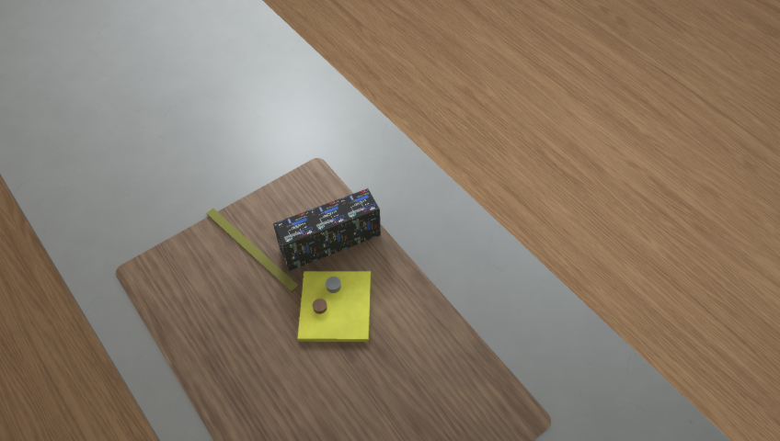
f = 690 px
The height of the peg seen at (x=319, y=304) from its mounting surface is 0.4 in.
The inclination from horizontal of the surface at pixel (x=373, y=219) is 90°.
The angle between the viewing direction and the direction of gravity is 34°.
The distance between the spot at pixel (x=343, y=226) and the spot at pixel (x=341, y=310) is 5.2 in.
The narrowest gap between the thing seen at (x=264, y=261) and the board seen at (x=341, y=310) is 0.3 in.
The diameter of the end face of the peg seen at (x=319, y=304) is 0.9 in.
